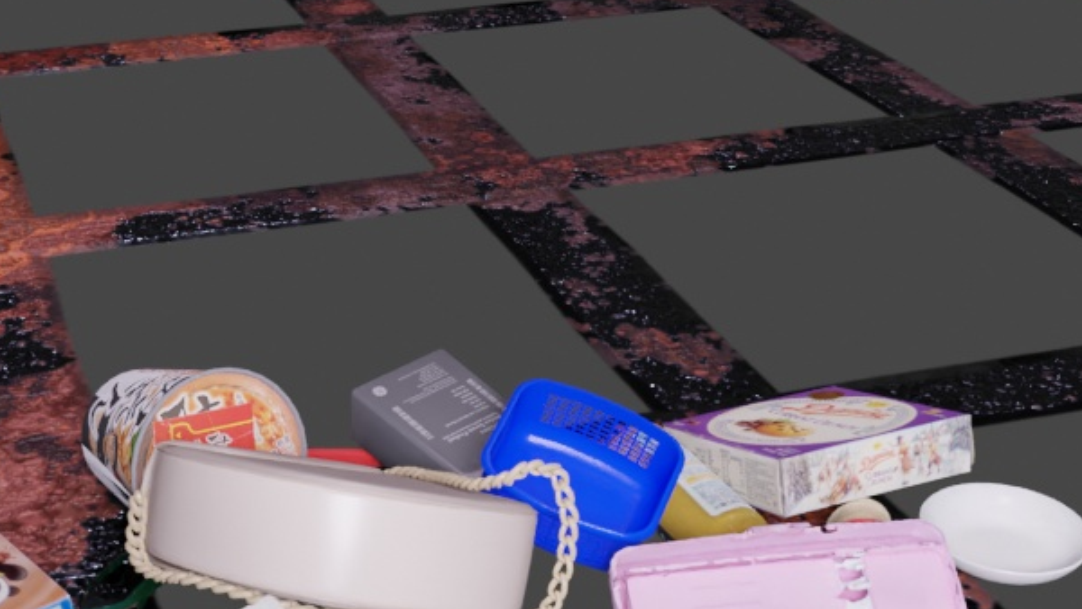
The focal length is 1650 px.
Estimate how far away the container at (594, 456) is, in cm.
103.3
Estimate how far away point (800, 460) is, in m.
1.085
